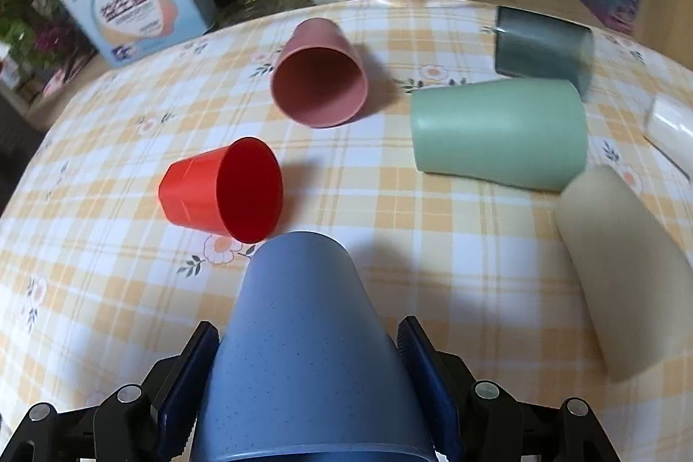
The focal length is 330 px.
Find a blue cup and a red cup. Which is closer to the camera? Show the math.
Blue cup: at (312, 424), depth ~ 6.3 cm
Red cup: at (229, 190), depth ~ 18.8 cm
Comparison: 6.3 < 18.8
Closer: blue cup
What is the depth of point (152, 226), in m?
0.260
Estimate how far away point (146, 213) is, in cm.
27.0
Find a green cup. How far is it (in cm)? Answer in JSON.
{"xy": [518, 132], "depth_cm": 14.5}
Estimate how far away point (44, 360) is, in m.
0.231
